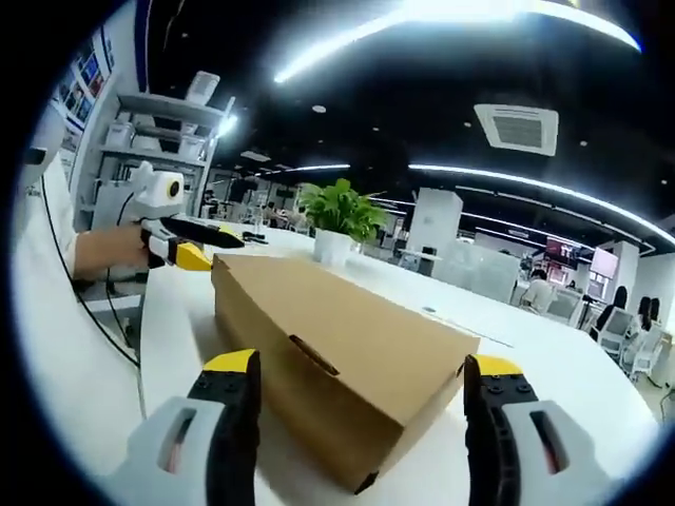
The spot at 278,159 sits five hundred twenty-eight centimetres from the camera.
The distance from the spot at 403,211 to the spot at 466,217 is one hundred seventy-four centimetres.
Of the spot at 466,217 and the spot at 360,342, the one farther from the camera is the spot at 466,217.
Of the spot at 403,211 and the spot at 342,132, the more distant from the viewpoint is the spot at 403,211.
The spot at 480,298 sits eighty-seven centimetres from the camera.
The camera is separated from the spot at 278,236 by one hundred twenty-seven centimetres.
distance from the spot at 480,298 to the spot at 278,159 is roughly five hundred eighty-one centimetres
